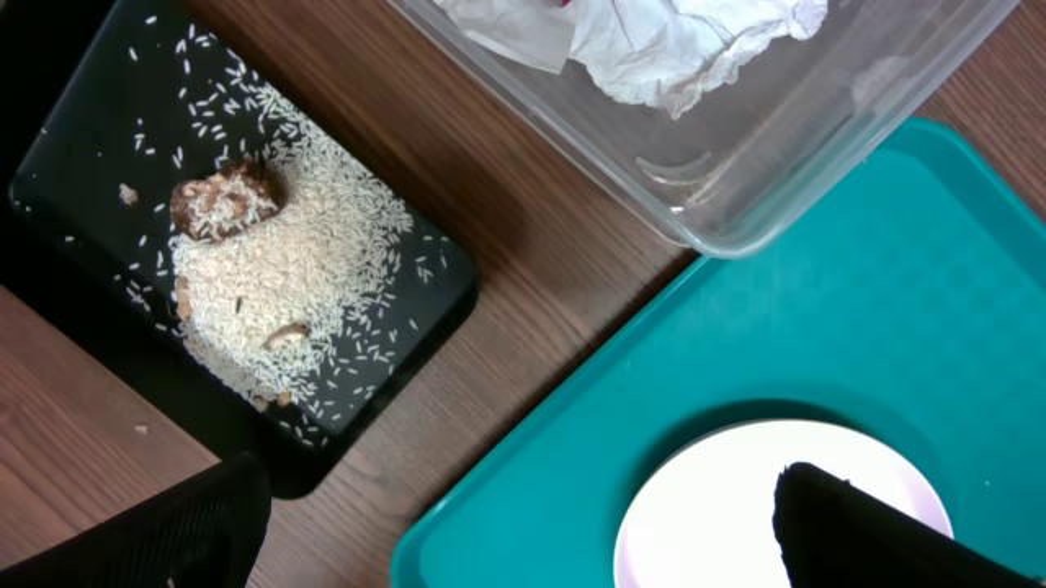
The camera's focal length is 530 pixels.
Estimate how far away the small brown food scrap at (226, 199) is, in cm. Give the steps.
Actual span ≈ 3.2 cm
Endpoints: (215, 173), (240, 230)
Span in the image = √((240 - 215)² + (230 - 173)²) = 62 px
Distance from the camera = focal length × actual span / span in the image = 530 × 3.2 / 62 = 27.4 cm
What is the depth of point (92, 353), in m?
0.295
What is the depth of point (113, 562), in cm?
6.0
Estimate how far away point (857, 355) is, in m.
0.300
